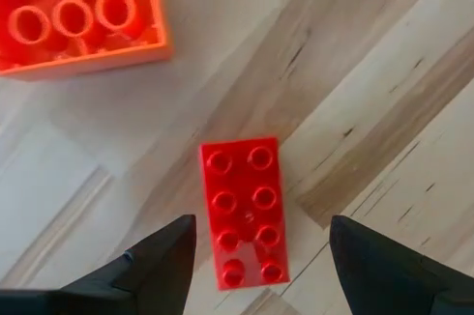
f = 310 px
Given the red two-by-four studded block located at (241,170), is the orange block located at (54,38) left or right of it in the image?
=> left
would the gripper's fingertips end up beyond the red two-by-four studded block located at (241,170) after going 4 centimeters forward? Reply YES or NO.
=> YES
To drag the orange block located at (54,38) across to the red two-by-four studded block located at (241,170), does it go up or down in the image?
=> down
